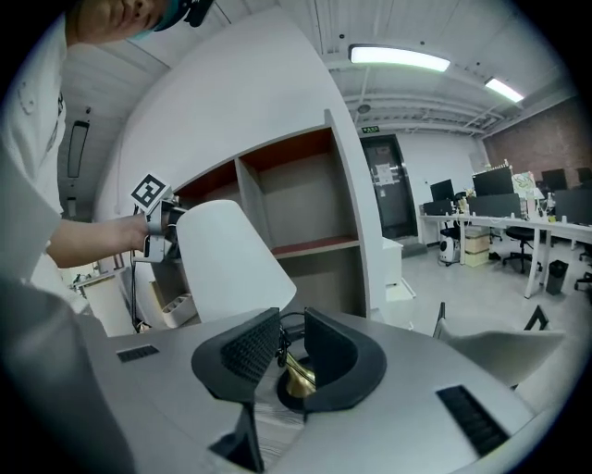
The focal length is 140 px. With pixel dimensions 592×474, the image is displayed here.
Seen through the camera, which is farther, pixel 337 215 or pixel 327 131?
pixel 337 215

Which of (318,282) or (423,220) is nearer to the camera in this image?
(318,282)

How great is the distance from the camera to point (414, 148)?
2.369 metres

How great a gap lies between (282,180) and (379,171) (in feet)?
10.426

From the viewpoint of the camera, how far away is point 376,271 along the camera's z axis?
0.415 meters

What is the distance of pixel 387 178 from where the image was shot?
2.654 metres

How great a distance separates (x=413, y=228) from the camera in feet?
8.639

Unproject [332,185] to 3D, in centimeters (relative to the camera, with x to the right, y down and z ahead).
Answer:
(11.2, -15.2, 40.9)

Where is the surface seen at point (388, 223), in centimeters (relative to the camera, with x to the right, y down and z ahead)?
(203.7, -25.6, 276.3)

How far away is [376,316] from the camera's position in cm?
39.9

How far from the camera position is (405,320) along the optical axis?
27.14 inches

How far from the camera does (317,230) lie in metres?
0.436

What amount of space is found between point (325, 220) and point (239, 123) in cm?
50.8

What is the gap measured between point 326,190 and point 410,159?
142.11 inches

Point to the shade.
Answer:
(230, 255)

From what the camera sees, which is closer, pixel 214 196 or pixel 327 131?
pixel 327 131

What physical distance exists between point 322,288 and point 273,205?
1.074ft

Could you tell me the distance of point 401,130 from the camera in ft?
7.690
